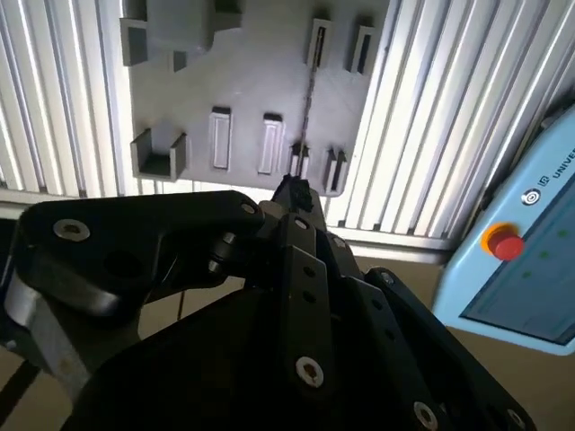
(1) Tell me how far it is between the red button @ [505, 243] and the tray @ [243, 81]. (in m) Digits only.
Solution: 0.286
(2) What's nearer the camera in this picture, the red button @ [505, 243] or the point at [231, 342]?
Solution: point at [231, 342]
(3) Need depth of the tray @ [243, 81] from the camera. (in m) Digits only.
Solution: 0.309
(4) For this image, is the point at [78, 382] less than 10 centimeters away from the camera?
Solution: yes
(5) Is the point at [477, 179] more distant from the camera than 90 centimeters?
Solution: no
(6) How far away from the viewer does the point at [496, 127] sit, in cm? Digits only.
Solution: 33.8
